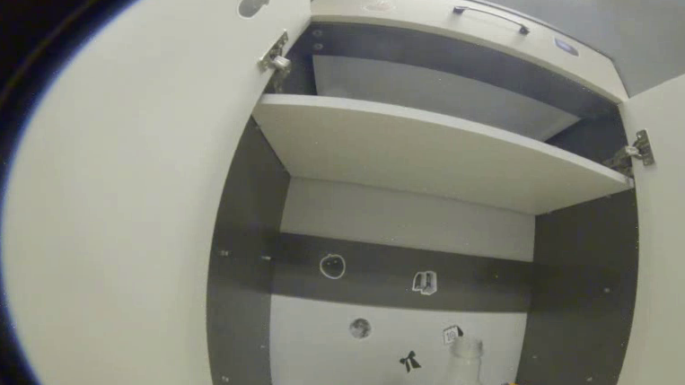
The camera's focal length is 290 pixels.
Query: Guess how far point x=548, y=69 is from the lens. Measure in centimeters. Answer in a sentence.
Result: Point x=548, y=69 appears at a camera distance of 31.4 cm.
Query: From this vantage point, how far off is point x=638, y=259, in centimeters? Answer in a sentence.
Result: From the lens, point x=638, y=259 is about 21.0 cm away.
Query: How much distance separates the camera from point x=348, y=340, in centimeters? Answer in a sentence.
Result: The z-distance from the camera to point x=348, y=340 is 43.4 cm.
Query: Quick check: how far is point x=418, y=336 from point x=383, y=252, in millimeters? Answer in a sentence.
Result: Measured point to point, point x=418, y=336 and point x=383, y=252 are 184 mm apart.
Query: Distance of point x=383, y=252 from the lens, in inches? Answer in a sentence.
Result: Point x=383, y=252 is at a depth of 18.9 in.
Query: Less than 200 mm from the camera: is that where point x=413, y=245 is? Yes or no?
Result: No
